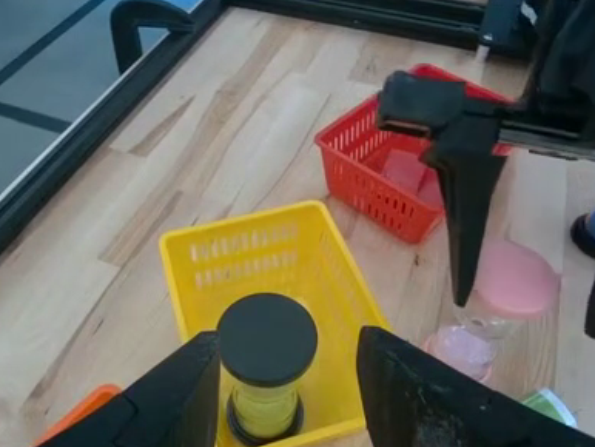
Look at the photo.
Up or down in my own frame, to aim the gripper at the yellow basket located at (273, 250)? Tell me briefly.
Move down.
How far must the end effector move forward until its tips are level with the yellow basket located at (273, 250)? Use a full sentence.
Depth-wise, along the approach, the yellow basket located at (273, 250) lies in front of the fingers by 238 mm.
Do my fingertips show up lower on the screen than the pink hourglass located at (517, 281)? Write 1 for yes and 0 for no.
1.
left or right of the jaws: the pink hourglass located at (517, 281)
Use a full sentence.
With respect to the fingers, the pink hourglass located at (517, 281) is located on the right.
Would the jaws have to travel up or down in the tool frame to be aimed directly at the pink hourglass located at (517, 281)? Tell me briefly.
It's down.
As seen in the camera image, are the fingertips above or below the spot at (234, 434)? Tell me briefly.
In the camera image, the fingertips are above the spot at (234, 434).
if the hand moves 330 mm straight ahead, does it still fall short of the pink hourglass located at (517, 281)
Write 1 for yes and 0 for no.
0
